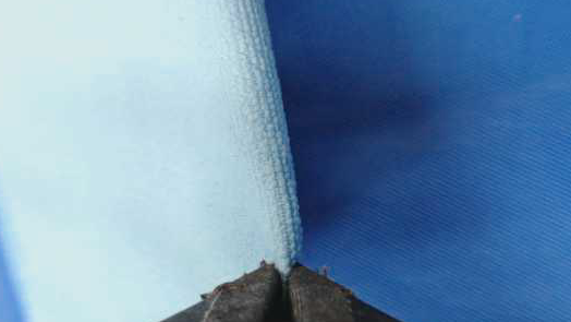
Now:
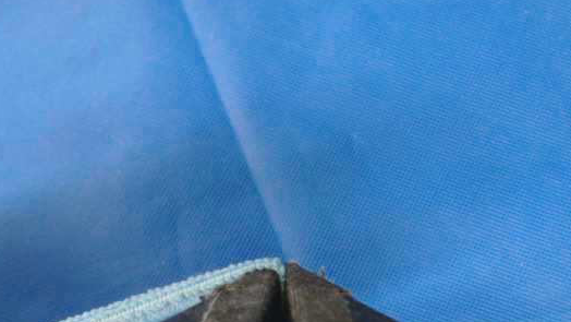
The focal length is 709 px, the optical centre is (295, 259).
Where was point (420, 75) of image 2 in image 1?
out of view
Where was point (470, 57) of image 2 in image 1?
out of view
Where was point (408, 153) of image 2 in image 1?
out of view
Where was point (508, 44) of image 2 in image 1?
out of view
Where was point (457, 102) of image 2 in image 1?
out of view
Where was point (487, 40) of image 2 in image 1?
out of view
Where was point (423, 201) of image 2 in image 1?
out of view
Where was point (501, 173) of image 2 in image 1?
out of view
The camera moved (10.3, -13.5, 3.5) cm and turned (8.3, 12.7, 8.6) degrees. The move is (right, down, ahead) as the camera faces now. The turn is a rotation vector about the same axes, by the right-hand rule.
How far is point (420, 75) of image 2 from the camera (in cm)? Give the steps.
Match in image 1: out of view, so can't triangulate
Depth by eye ≈ 26.4 cm
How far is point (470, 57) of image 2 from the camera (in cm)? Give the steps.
Match in image 1: out of view, so can't triangulate
Depth by eye ≈ 26.7 cm
